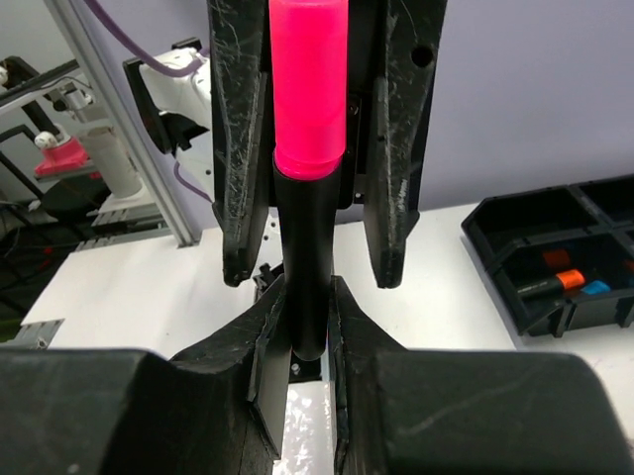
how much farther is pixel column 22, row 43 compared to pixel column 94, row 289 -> 103.0 cm
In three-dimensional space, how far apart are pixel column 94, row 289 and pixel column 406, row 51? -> 83.0 cm
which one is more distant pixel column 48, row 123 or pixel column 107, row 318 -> pixel column 48, row 123
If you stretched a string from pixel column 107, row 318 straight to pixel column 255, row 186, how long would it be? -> 72.8 cm
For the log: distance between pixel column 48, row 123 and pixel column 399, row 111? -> 144.9 cm
